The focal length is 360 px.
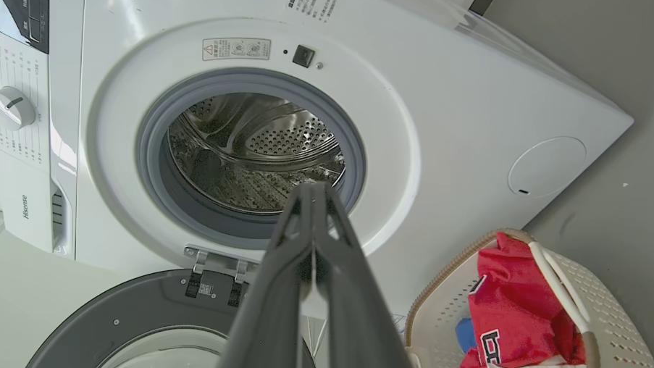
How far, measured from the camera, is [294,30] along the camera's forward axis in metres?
0.394

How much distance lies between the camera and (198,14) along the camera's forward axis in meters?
0.368

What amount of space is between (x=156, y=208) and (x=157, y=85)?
22.7cm

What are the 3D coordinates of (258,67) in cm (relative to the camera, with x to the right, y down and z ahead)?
(-8.5, -14.3, 43.0)

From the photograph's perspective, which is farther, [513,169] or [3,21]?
[513,169]

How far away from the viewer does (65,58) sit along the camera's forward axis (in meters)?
0.393

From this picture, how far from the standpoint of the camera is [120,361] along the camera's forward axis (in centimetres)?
52.0

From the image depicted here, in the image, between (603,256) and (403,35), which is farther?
(603,256)

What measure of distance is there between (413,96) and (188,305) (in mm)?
480

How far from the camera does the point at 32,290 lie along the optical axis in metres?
1.119

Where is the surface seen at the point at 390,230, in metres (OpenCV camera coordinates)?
(0.104, 0.077, 0.606)

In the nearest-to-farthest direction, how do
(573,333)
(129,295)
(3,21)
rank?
(3,21)
(573,333)
(129,295)

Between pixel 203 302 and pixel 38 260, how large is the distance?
3.286 ft

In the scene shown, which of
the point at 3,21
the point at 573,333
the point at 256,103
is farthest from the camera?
the point at 256,103

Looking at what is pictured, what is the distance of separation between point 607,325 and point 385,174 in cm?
31.1

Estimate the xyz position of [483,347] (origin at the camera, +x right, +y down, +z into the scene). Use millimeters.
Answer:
(214, 225, 507)

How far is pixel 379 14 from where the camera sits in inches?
14.99

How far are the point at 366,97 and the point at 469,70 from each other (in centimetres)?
12.6

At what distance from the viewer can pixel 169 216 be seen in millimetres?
589

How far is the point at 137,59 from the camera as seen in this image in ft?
1.330

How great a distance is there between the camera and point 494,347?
1.621 feet

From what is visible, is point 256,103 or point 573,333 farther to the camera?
point 256,103

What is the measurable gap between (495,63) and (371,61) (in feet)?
0.482
